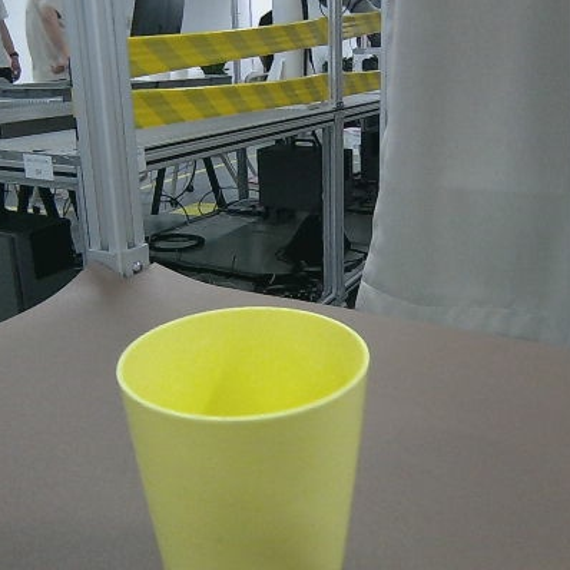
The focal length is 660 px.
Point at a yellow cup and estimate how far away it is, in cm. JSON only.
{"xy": [244, 397], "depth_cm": 25.1}
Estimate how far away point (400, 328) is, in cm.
45.1
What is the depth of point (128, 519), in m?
0.273
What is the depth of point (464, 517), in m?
0.271
